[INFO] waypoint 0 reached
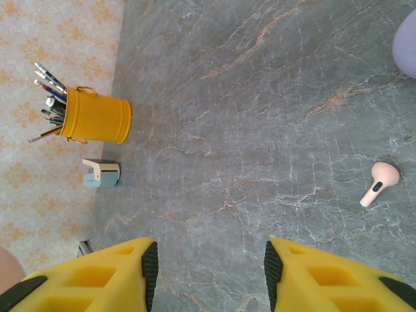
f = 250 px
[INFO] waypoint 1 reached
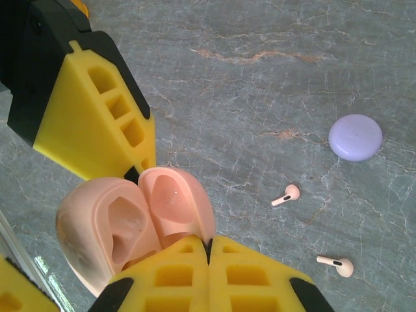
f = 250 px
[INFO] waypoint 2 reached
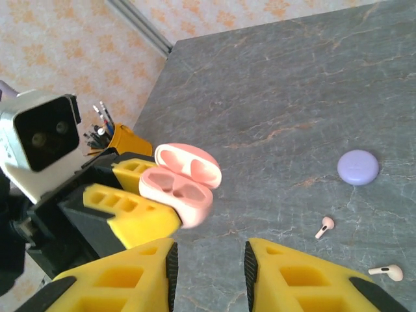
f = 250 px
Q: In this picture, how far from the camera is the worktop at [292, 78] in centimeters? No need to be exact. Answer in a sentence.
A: I'd estimate 48 centimeters.
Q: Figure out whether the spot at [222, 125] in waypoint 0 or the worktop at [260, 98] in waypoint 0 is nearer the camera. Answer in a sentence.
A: That's the worktop at [260, 98] in waypoint 0.
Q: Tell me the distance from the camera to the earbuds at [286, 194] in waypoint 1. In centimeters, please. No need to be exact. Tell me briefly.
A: 28 centimeters, roughly.
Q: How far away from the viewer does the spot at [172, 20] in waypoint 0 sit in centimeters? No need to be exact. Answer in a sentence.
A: Its depth is about 41 centimeters.
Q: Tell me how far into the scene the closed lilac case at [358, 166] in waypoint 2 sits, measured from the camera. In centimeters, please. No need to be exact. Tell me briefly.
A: 34 centimeters from the camera.
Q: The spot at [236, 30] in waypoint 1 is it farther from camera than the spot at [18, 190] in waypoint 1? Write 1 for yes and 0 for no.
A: 0
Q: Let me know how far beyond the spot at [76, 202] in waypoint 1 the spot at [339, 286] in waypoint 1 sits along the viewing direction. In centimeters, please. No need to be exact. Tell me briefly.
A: Approximately 17 centimeters.
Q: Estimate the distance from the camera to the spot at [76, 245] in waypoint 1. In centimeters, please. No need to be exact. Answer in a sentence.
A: Its depth is about 7 centimeters.
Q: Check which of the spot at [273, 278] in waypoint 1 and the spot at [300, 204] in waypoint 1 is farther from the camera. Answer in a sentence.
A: The spot at [300, 204] in waypoint 1 is further.
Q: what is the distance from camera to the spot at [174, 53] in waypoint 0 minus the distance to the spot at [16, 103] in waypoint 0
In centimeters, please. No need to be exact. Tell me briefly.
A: -16 centimeters.
